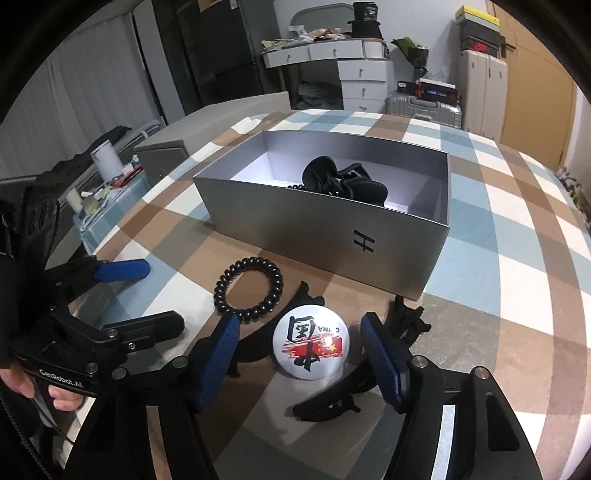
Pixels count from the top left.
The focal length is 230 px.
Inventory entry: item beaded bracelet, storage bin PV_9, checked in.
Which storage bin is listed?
PV_9
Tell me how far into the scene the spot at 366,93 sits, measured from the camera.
1234 mm
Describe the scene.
A table with a checked cloth holds an open box with black items inside, a beaded bracelet, a round badge and black hair clips. Black gripper jaws with blue tips reach in from the bottom and left. Behind the table are a white desk with drawers, suitcases and a wooden door.
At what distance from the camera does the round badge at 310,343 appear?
115 mm
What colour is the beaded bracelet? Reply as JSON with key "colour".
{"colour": "black"}
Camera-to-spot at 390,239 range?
107 mm
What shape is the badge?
Round
